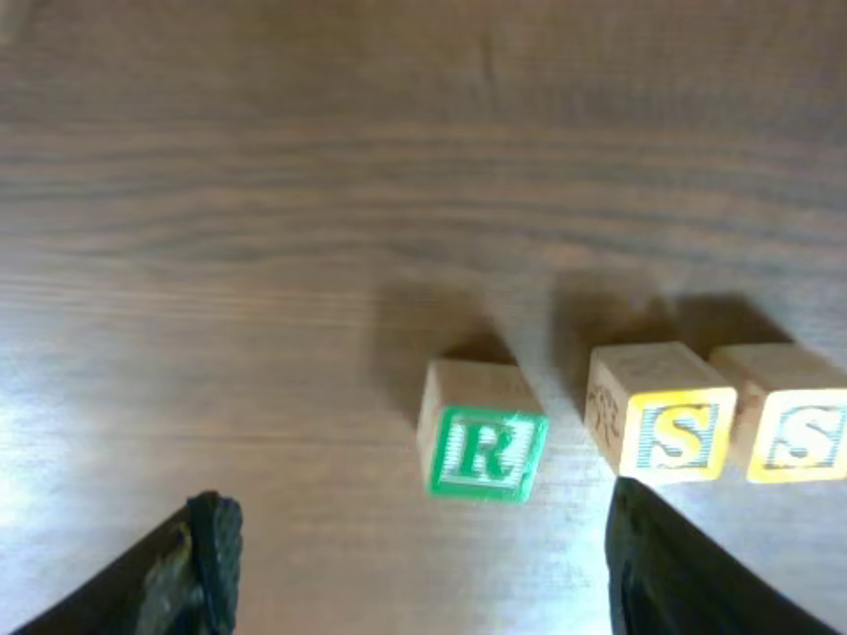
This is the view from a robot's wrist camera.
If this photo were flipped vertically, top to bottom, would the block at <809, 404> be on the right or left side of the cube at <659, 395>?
right
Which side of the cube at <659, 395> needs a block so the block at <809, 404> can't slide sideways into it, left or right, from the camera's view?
right
